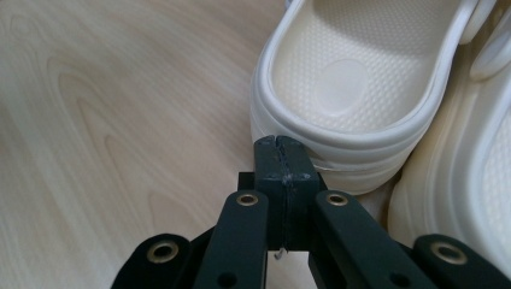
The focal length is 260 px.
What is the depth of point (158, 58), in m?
0.218
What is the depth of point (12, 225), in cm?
15.6
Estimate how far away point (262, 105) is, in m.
0.113
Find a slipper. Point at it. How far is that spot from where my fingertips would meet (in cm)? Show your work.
Where the fingertips would meet: pixel (275, 164), depth ≈ 11.2 cm
Slipper: pixel (352, 72), depth ≈ 14.0 cm
Ahead = object depth - fingertip depth = 14.0 - 11.2 = 2.8 cm
Right of the fingertips ≈ 4.4 cm
Down from the fingertips ≈ -4.7 cm
Distance = sqrt(ahead^2 + right^2 + down^2) = sqrt(2.8^2 + 4.4^2 + (-4.7)^2) = 7.0 cm
